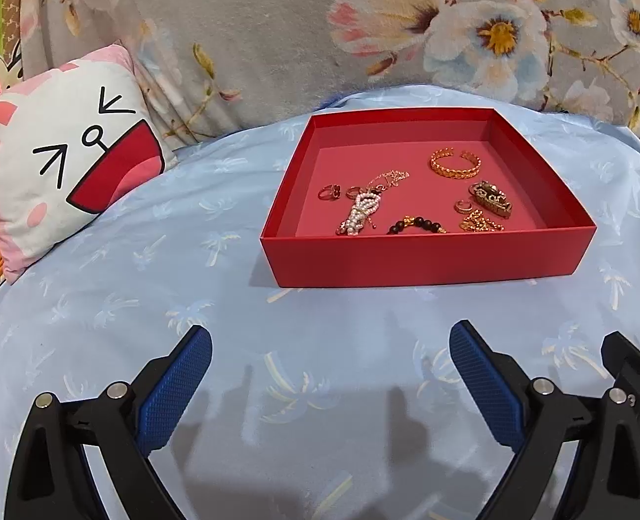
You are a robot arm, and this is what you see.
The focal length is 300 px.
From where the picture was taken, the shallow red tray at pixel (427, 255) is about 18.4 centimeters away.
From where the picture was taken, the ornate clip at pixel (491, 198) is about 24.7 centimeters away.
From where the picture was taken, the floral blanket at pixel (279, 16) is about 34.3 centimeters away.
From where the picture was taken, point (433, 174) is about 30.6 centimeters away.
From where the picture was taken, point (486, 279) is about 19.4 centimeters away.
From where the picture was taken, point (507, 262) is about 18.0 centimeters away.
